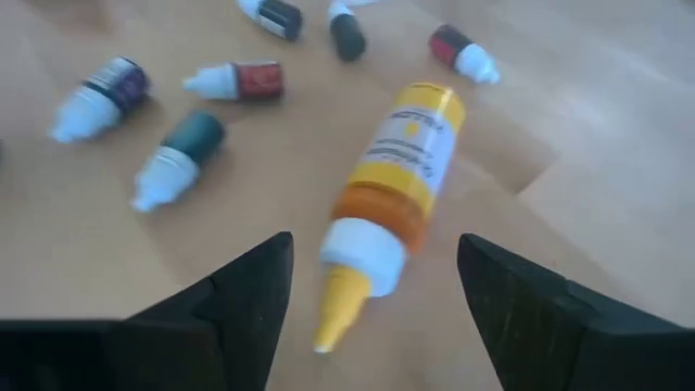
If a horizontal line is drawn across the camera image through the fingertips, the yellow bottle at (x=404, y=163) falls above it.
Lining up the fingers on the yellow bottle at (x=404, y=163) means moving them 1.1 cm to the right and 2.0 cm up.
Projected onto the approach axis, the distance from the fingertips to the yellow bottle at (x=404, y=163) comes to 3.3 cm.
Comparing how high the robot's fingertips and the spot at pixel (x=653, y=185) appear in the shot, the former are lower.
